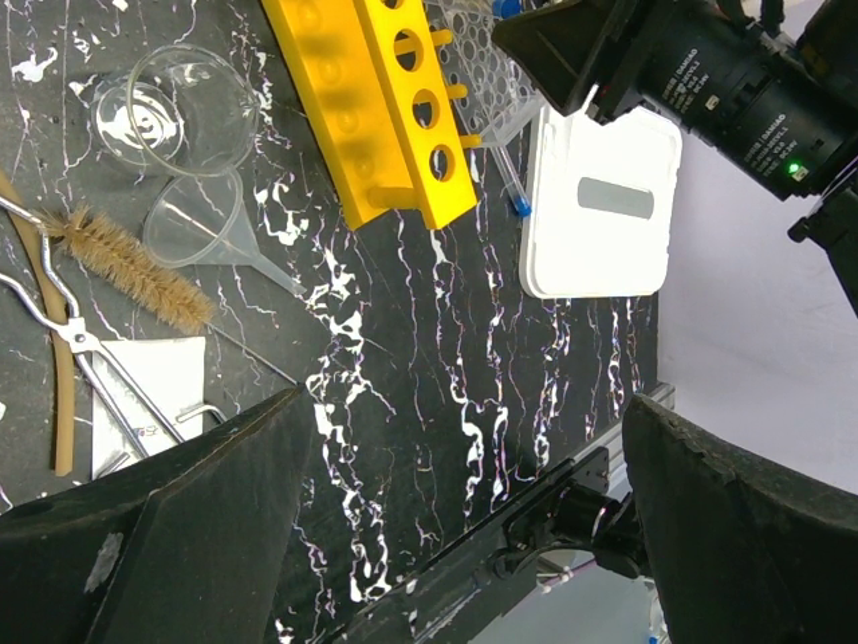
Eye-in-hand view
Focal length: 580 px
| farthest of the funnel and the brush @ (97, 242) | The funnel |
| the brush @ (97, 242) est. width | 2.4 centimeters |
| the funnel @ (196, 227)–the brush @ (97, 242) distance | 5.5 centimeters |
